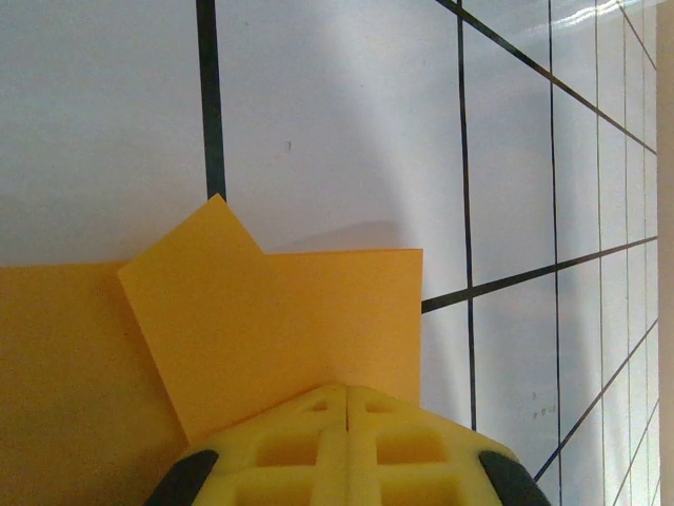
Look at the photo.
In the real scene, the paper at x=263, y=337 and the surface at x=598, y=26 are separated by 34 cm, point to point.
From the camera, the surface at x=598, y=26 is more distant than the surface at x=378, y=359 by 19 cm.
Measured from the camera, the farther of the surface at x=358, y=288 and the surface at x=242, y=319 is the surface at x=358, y=288.
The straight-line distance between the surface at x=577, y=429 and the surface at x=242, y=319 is 26 cm.
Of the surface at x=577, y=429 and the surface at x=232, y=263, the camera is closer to the surface at x=232, y=263.
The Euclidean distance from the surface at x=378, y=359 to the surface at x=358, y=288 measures 2 cm.
